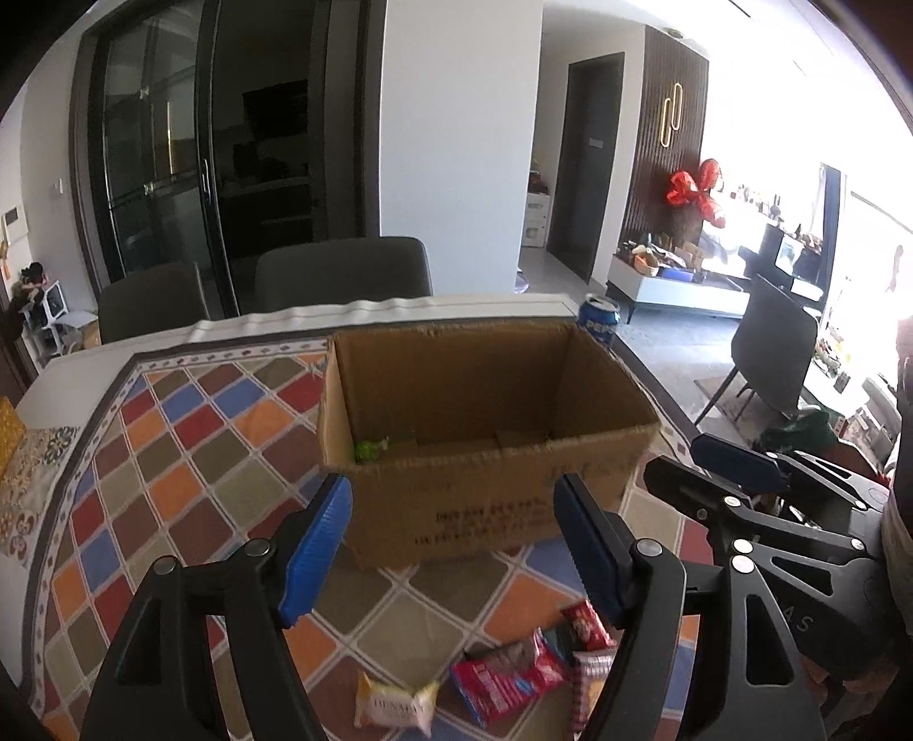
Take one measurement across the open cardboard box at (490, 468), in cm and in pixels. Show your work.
True span ~ 19.9 cm
Opposite edges: (483, 321), (495, 550)
Span in pixels = sqrt((495 - 483)**2 + (550 - 321)**2) = 229 px
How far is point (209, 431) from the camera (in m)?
0.374
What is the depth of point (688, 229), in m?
2.008
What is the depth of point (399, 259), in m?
0.669
